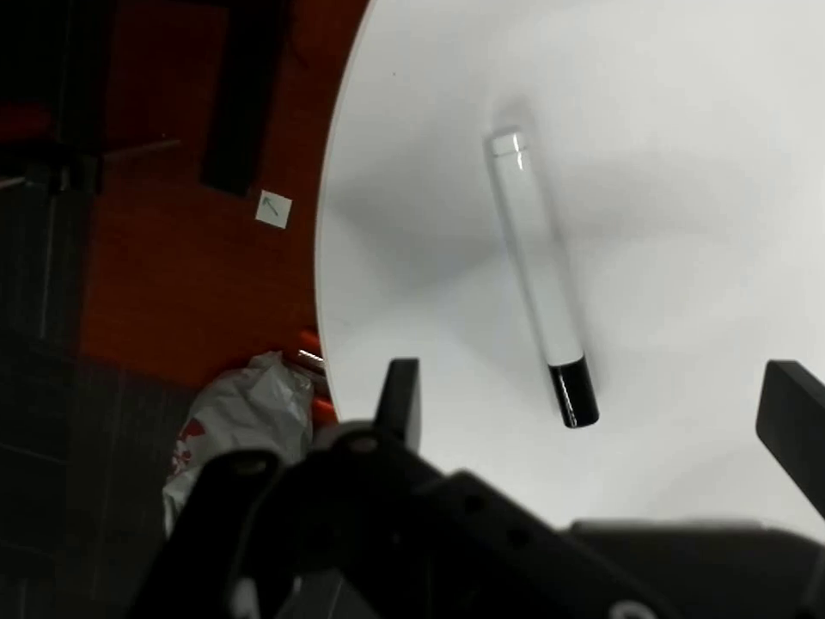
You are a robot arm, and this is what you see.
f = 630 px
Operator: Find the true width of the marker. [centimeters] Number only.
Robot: 1.9
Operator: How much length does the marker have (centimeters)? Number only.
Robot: 13.3
